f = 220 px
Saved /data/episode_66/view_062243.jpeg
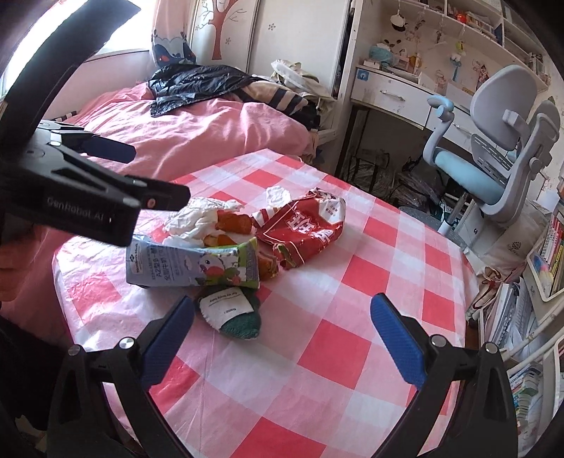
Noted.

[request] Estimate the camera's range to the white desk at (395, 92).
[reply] I'd say 773 millimetres.
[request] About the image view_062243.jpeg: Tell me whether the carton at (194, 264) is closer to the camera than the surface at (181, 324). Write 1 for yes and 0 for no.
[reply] 0
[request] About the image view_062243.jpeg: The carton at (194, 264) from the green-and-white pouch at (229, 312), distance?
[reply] Roughly 47 millimetres.
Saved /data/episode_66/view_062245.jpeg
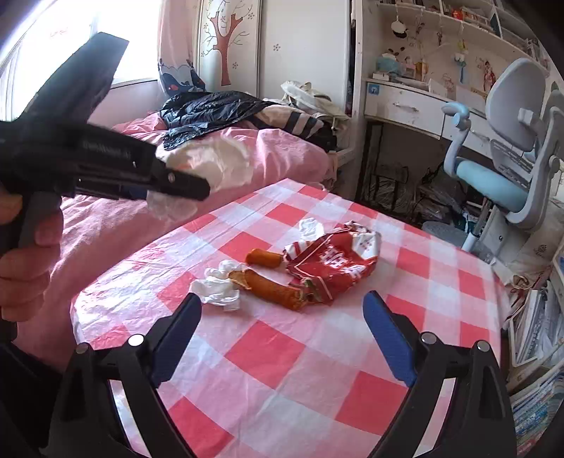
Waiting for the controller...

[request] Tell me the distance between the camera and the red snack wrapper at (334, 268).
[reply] The depth is 254 millimetres.
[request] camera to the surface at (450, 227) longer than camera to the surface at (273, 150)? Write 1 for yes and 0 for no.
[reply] 1
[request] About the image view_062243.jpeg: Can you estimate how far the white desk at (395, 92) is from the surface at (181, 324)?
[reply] Straight line: 1176 millimetres.
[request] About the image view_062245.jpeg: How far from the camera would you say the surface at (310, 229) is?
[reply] About 321 millimetres.
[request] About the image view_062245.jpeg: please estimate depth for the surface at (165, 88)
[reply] Looks like 941 millimetres.
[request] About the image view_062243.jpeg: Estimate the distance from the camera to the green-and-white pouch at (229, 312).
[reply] It's roughly 156 millimetres from the lens.
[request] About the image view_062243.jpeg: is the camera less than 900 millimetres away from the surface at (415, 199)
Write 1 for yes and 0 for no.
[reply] 0
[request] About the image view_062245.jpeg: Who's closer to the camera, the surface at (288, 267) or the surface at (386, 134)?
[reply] Should be the surface at (288, 267).
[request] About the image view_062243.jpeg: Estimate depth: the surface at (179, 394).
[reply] Roughly 120 millimetres from the viewpoint.
